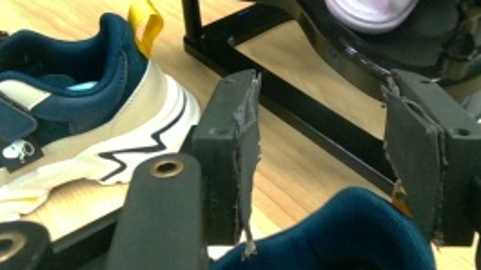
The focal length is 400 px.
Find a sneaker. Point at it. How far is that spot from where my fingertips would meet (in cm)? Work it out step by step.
Where the fingertips would meet: pixel (320, 102), depth ≈ 11.2 cm
Sneaker: pixel (57, 111), depth ≈ 22.4 cm
Forward = object depth − fingertip depth = 22.4 − 11.2 = 11.2 cm
Right of the fingertips ≈ -14.1 cm
Down from the fingertips ≈ 1.2 cm
Total distance = √(forward² + right² + down²) = √(11.2² + (-14.1)² + 1.2²) = 18.0 cm
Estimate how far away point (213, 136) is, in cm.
7.3
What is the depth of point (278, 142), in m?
0.307
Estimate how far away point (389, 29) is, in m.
0.228
